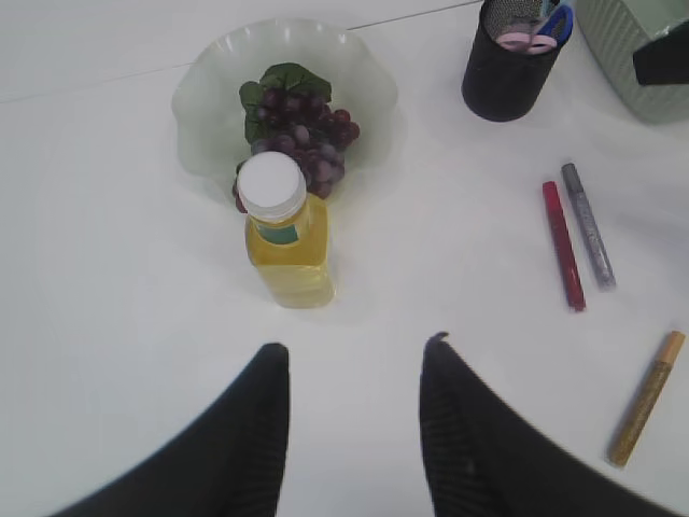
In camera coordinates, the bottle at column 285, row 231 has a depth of 13.6 in.
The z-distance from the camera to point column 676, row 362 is 18.2 in.
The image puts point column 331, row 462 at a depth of 17.6 in.
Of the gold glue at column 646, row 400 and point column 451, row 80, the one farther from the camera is point column 451, row 80.
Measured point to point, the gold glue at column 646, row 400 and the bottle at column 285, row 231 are 13.1 in apart.
